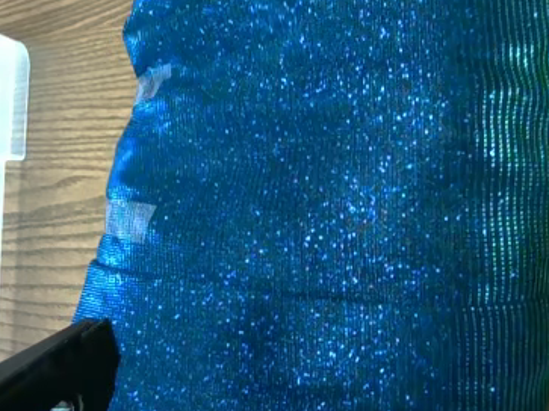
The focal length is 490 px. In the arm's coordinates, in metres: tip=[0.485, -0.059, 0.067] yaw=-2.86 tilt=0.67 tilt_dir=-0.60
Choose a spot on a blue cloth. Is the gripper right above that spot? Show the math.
Blue cloth: at (322, 280)
Where the gripper would land: (387, 320)
Offset right in the picture ≈ -0.016 m
Offset up in the picture ≈ 0.008 m
Picture right, in the arm's axes = (cos(yaw), sin(yaw)) = (cos(-2.86), sin(-2.86)) = (-0.961, -0.278)
Picture up, in the arm's axes = (-sin(yaw), cos(yaw)) = (0.278, -0.961)
Move = offset right × picture right + offset up × picture up = -0.016 × (-0.961, -0.278) + 0.008 × (0.278, -0.961) = (0.018, -0.003) m
Goal = tip + move = (0.485, -0.059) + (0.018, -0.003) = (0.503, -0.062) m
Length of the move = √(0.018² + (-0.003)²) = 0.018 m
Lined up (within 0.02 m)? 0.018 < 0.02, so yes
